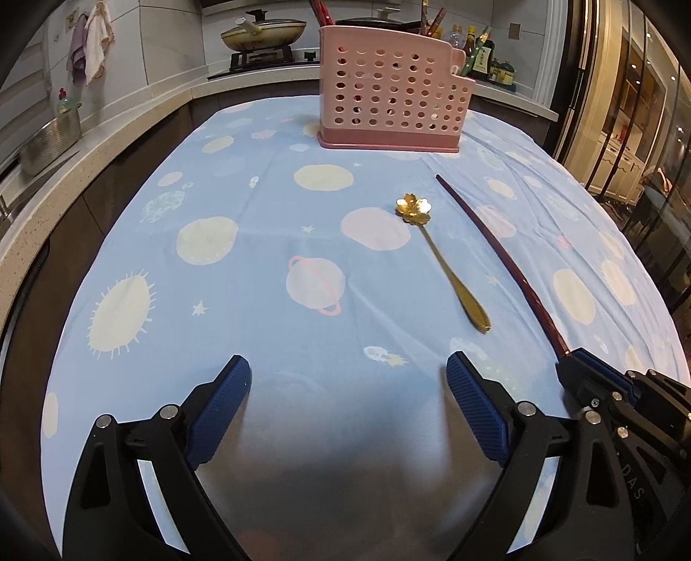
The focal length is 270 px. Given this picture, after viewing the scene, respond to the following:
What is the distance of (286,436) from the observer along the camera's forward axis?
99 mm

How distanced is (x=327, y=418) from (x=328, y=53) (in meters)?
0.302

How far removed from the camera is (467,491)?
0.267 feet

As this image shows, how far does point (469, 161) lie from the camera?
11.23 inches

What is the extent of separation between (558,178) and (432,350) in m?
0.405

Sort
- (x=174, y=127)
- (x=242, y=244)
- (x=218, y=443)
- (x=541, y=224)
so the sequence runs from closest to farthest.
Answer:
1. (x=218, y=443)
2. (x=242, y=244)
3. (x=541, y=224)
4. (x=174, y=127)

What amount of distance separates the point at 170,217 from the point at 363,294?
178 mm

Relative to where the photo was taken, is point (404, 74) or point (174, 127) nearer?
point (404, 74)

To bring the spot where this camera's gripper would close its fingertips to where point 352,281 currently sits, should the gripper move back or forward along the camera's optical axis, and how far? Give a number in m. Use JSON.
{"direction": "forward", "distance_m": 0.024}

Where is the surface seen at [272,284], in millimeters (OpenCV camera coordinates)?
(-43, 3, 151)

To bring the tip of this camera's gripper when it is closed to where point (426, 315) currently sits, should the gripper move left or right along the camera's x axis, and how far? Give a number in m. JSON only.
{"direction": "right", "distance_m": 0.044}

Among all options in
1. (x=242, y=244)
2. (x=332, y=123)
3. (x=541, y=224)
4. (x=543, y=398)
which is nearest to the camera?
(x=543, y=398)

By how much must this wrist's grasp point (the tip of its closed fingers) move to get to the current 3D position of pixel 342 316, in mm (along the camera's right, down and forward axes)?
(-2, -16, 9)

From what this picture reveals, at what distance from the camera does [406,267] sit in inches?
6.44

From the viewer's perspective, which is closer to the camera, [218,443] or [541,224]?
[218,443]

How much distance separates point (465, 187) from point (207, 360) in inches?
10.24

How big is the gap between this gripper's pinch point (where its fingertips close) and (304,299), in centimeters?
3.7

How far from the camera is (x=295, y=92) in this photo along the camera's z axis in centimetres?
60.3

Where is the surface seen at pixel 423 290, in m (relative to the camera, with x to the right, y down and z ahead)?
(0.046, 0.006, 0.152)

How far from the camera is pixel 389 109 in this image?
0.251 m

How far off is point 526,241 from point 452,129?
0.595 ft

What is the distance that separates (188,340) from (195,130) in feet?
1.334

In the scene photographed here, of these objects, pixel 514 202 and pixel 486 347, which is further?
pixel 514 202

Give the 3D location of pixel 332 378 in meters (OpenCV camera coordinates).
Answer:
(-0.006, 0.046, 0.118)

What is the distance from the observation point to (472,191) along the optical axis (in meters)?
0.234

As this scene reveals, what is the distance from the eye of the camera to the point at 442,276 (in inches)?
6.31

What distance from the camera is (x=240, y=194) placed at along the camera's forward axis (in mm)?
209
